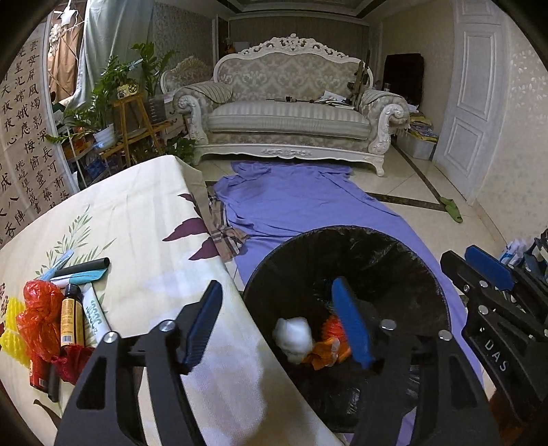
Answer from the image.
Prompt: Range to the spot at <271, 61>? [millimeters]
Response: 1610 millimeters.

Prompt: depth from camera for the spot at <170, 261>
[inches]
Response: 6.8 inches.

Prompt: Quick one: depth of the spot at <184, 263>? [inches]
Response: 6.7 inches.

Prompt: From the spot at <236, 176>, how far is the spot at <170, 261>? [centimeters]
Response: 142.7 centimeters.

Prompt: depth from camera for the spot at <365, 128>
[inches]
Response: 52.9 inches.

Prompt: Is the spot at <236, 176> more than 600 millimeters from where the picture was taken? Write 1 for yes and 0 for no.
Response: 1

